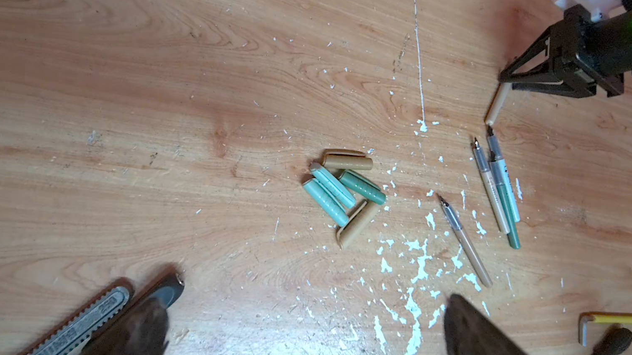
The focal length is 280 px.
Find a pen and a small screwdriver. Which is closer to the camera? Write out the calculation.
Pen: pixel (450, 213), depth ≈ 34.2 cm
Small screwdriver: pixel (617, 338), depth ≈ 40.5 cm
Comparison: 34.2 < 40.5
Answer: pen
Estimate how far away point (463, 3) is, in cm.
40.7
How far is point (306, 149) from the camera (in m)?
0.300
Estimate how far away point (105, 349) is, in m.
0.070
